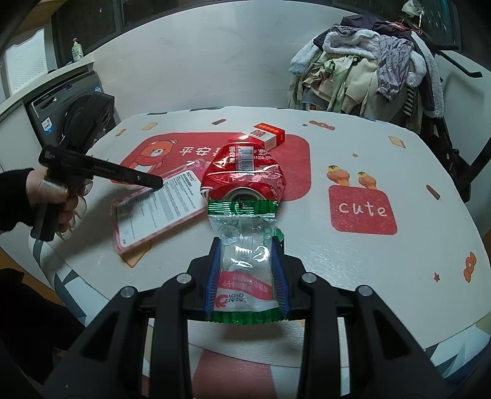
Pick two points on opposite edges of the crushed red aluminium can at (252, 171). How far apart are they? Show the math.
Actual size ~ 9.3 cm
Opposite edges: (205, 171), (282, 171)
Size in pixels = 282 - 205 = 77 px
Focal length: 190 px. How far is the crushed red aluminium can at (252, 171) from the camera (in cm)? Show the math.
Depth = focal length * actual size / size in pixels = 190 * 9.3 / 77 = 22.9 cm
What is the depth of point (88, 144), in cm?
17.8
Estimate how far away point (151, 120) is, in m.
0.51
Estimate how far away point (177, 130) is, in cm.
41.7
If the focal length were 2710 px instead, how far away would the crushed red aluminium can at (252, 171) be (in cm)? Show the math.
Depth = focal length * actual size / size in pixels = 2710 * 9.3 / 77 = 327.3 cm
